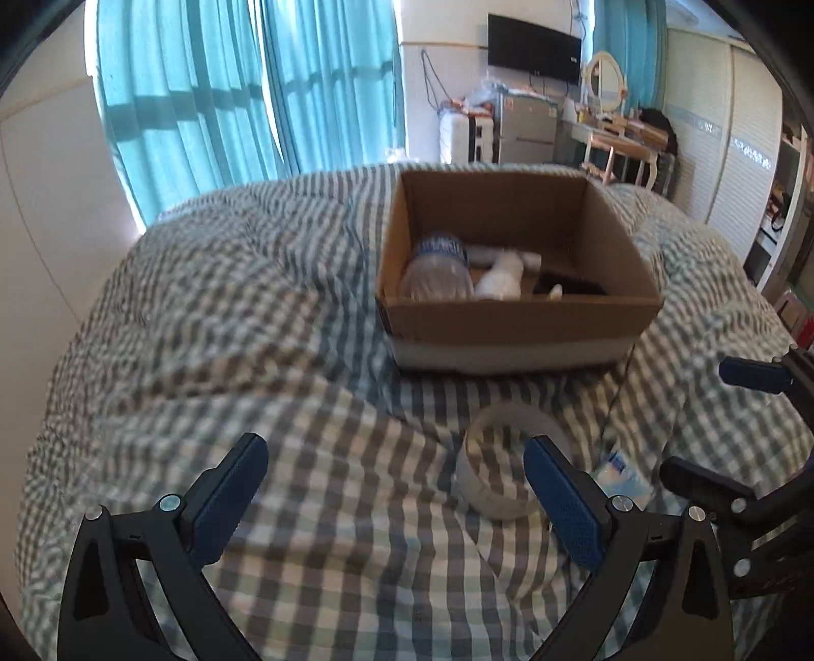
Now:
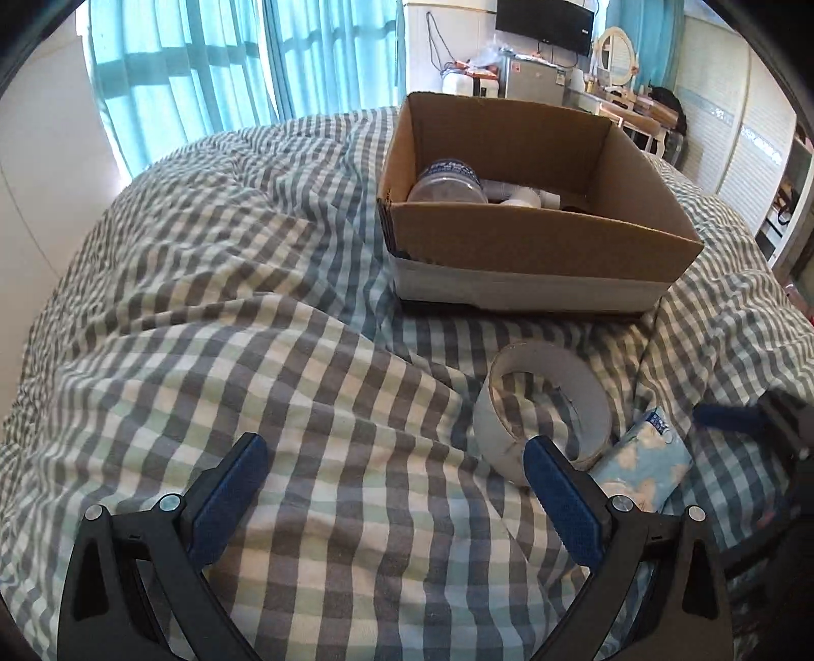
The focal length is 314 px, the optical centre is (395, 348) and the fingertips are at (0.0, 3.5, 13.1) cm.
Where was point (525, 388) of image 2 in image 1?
[503, 439]
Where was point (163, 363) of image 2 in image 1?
[211, 426]
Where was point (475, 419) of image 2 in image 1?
[457, 467]
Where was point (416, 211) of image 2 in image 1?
[406, 309]
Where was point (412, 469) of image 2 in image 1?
[406, 507]
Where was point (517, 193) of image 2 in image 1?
[500, 260]
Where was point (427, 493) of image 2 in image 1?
[416, 525]
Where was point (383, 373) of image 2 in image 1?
[384, 434]
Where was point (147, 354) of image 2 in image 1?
[195, 418]
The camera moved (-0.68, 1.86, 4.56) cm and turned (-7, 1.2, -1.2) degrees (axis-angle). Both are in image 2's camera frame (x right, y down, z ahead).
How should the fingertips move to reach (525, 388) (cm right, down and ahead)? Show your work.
In image 1: (503, 439)
Lens distortion: small
With the camera's turn undone = (503, 439) rotated by (7, -1.2, 1.2) degrees = (491, 400)
Disparity in x = 491 - 525 = -34 px
Pixels from centre = 491 - 395 = 96 px
Depth = (focal length * move right - pixels from centre * move ahead) / disparity = (314 * (-0.68) - 96 * 4.56) / (-34) = (-213.52 - 437.76) / (-34) = -651.28 / (-34) = 19.2 cm
Right of the camera: about 8.5 cm
Down from the camera: about 2.6 cm
From the fingertips = (right, down, depth) - fingertips = (8.5, 2.6, 19.2) - (0.0, 3.5, 13.1) = (8.5, -0.9, 6.1) cm
Between the fingers? no
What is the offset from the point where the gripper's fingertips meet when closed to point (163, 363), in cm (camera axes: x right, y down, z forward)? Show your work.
In image 1: (211, 426)
Lens distortion: too large to triangulate
Estimated depth: about 11.1 cm
Right of the camera: about -10.3 cm
Down from the camera: about 0.7 cm
From the fingertips = (right, down, depth) - fingertips = (-10.3, 0.7, 11.1) - (0.0, 3.5, 13.1) = (-10.3, -2.8, -2.0) cm
Between the fingers? no
